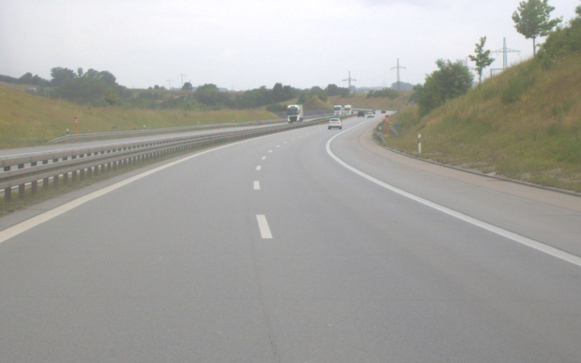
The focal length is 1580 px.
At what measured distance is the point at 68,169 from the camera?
119ft

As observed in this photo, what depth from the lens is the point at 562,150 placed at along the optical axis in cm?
5402

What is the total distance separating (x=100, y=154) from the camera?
4367 cm

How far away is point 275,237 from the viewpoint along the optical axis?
21889 millimetres

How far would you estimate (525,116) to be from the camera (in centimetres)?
7854

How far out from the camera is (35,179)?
3118cm
